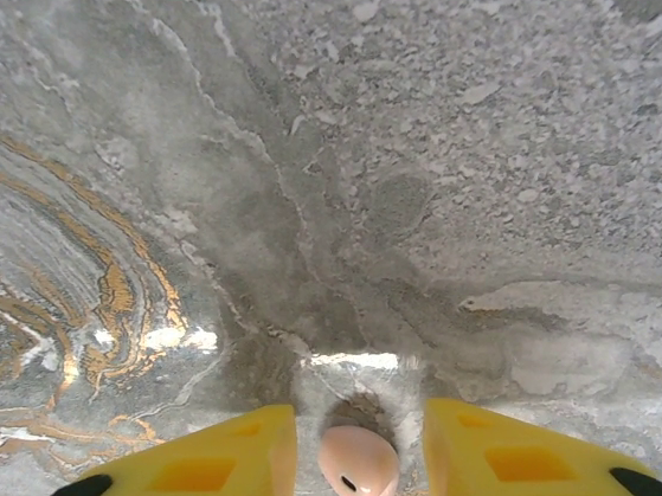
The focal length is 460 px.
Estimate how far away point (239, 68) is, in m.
0.076
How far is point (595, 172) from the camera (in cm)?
8.2
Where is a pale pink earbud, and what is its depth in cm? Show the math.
Pixel: (359, 465)
Edge pixels: (326, 478), (398, 478)
Span in the image = 398 - 326 = 72 px
Physical span ≈ 1.6 cm
Depth = focal length * physical span / span in the image = 460 * 1.6 / 72 = 10.2 cm
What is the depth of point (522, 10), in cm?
7.3
